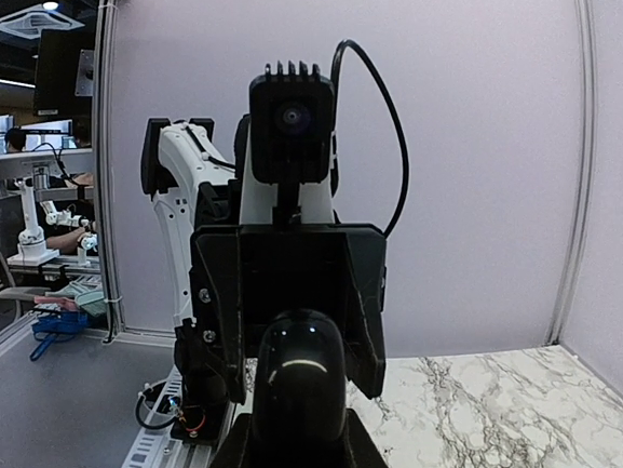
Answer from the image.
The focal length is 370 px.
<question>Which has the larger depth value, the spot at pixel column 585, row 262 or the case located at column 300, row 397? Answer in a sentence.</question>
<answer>Depth comparison of the spot at pixel column 585, row 262 and the case located at column 300, row 397: the farther is the spot at pixel column 585, row 262.</answer>
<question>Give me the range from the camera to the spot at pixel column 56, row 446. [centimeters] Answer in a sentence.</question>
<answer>The spot at pixel column 56, row 446 appears at a camera distance of 36.7 centimeters.</answer>
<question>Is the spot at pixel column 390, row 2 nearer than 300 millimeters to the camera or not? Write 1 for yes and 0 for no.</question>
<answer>0</answer>
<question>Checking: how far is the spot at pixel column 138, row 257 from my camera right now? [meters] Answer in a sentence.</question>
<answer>The distance between the lens and the spot at pixel column 138, row 257 is 0.693 meters.</answer>
